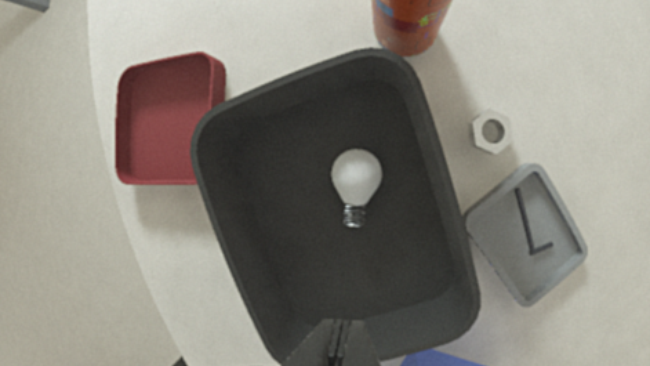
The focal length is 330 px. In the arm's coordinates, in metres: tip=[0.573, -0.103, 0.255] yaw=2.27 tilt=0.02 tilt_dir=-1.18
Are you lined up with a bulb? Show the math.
Bulb: pixel (356, 183)
Going straight down, the gripper lands at: (367, 223)
Gap right in the image ~ -0.007 m
Gap up in the image ~ 0.037 m
Image right, in the arm's axes = (cos(yaw), sin(yaw)) = (cos(2.27), sin(2.27)) = (-0.644, 0.765)
Image up, in the arm's axes = (-sin(yaw), cos(yaw)) = (-0.765, -0.644)
Move = gap right * image right + gap up * image up = -0.007 * (-0.644, 0.765) + 0.037 * (-0.765, -0.644) = (-0.024, -0.029) m
New position = tip + move = (0.573, -0.103) + (-0.024, -0.029) = (0.549, -0.132) m
Distance to move = sqrt((-0.024)**2 + (-0.029)**2) = 0.038 m
Lined up (within 0.02 m)? 0.038 >= 0.02, so no
